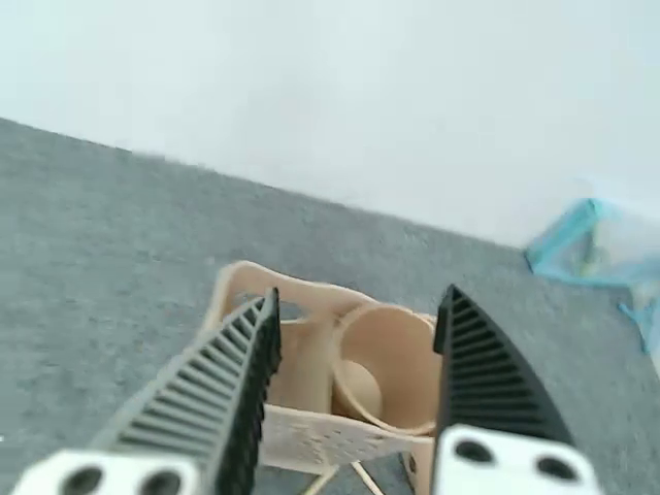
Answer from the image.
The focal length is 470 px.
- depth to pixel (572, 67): 41.3 centimeters
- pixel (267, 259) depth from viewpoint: 43.6 centimeters
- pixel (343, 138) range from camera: 46.0 centimeters
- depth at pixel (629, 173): 51.3 centimeters
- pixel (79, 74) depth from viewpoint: 40.4 centimeters
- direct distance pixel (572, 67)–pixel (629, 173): 17.1 centimeters
